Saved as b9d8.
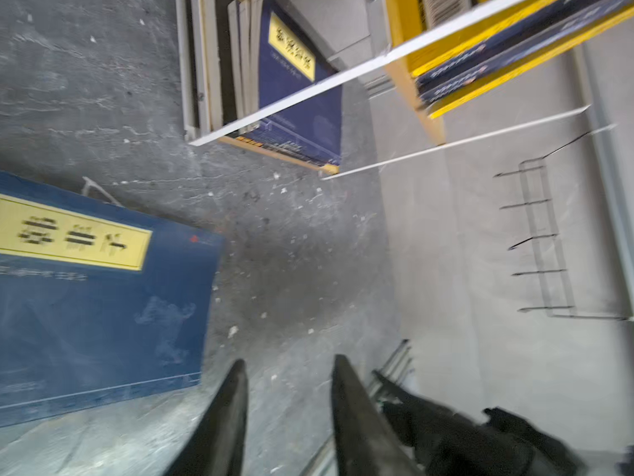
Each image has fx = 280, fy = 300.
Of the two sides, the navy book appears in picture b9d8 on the left.
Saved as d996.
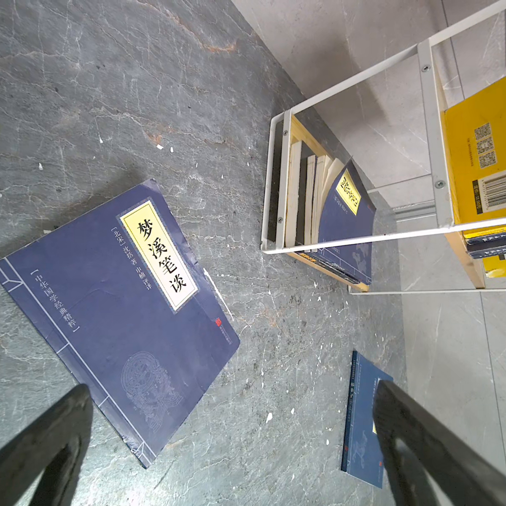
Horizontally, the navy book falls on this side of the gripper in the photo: left
